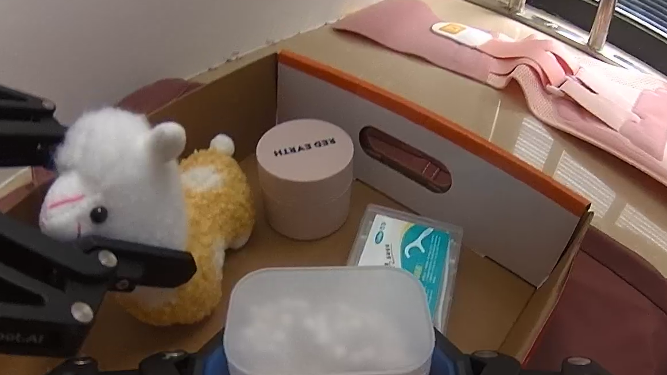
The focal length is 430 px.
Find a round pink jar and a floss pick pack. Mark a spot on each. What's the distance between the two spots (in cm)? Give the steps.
Round pink jar: pixel (305, 185), depth ~ 21.8 cm
Floss pick pack: pixel (411, 248), depth ~ 21.8 cm
Difference in the image plane ~ 6.3 cm
Depth difference = 21.8 - 21.8 = 0.0 cm
Distance = sqrt(difference in the image plane**2 + depth difference**2) = sqrt(6.3**2 + 0.0**2) = 6.3 cm
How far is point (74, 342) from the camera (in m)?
0.104
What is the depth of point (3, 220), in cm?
10.2
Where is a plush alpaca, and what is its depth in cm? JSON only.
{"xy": [130, 185], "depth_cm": 13.8}
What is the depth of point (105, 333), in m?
0.209
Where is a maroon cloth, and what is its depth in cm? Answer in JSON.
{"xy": [618, 323], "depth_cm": 20.7}
